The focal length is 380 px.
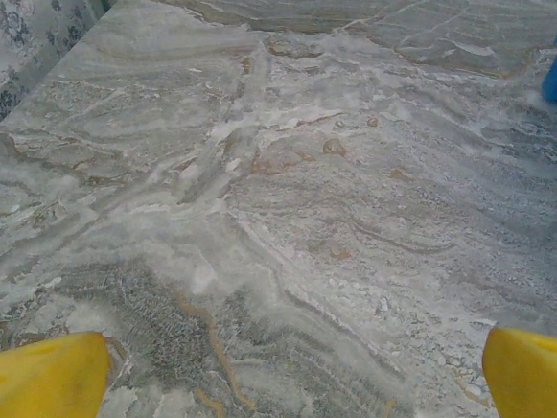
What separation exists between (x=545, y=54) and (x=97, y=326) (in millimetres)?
341

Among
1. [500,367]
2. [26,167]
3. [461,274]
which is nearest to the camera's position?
[500,367]

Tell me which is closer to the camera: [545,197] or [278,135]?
[545,197]

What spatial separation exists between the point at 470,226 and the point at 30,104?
308 mm

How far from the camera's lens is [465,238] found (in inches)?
7.07

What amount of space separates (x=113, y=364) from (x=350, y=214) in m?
0.128

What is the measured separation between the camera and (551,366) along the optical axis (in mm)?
68

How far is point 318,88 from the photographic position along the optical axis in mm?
265

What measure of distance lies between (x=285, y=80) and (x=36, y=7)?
0.255m

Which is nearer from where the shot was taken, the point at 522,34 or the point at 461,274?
the point at 461,274

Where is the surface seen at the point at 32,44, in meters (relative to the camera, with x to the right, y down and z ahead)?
(-0.225, -0.150, 0.346)

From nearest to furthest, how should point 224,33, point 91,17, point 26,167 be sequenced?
1. point 26,167
2. point 224,33
3. point 91,17

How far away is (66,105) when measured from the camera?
0.275 m

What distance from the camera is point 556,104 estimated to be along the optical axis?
0.236 m

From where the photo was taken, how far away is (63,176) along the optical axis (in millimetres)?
229

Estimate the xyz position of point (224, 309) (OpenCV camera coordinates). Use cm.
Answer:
(-2.4, 4.4, 16.7)

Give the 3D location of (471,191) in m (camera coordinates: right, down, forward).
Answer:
(0.103, -0.009, 0.197)

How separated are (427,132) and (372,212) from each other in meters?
0.073

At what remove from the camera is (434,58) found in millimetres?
279

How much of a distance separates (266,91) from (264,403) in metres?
0.201

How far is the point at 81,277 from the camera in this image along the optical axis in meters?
0.183

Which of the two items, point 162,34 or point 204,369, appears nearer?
point 204,369

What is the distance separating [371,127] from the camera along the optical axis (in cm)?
23.5
